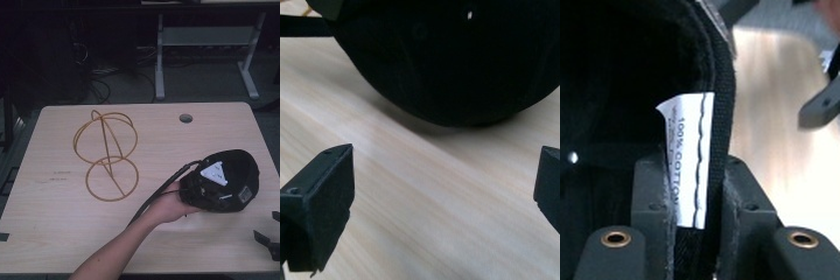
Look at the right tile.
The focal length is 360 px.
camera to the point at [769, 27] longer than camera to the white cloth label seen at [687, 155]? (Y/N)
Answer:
Y
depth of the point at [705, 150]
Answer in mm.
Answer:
88 millimetres
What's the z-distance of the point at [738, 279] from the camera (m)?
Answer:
0.080 metres
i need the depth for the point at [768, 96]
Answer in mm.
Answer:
279 millimetres
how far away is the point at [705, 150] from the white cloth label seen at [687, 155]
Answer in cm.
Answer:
0.5 centimetres
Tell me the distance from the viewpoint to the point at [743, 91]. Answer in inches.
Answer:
11.0 inches
